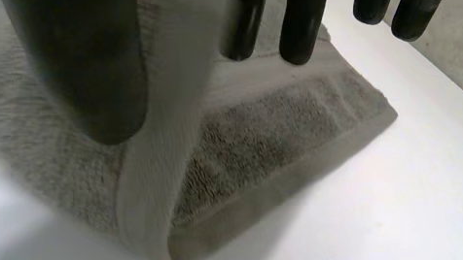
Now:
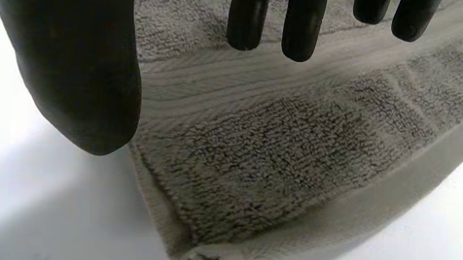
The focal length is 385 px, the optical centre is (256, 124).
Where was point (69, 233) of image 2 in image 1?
out of view
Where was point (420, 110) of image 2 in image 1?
[224, 165]
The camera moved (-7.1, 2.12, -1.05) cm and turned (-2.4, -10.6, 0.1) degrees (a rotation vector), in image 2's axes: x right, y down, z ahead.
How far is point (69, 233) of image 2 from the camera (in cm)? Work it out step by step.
Match in image 1: out of view, so can't triangulate
Depth ~ 11.7 cm
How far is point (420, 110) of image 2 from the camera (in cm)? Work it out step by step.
Match in image 1: (224, 165)
Lens distortion: small
With the camera's turn undone = (224, 165) rotated by (2.4, 10.6, -0.1) degrees = (295, 149)
Shift in x = 295 - 420 = -125 px
Pixels from centre = 295 - 256 = 39 px
Depth = (focal length * move right - pixels from centre * move ahead) / shift = (385 * (-7.1) - 39 * (-1.05)) / (-125) = (-2733.5 - (-40.95)) / (-125) = -2692.55 / (-125) = 21.5 cm
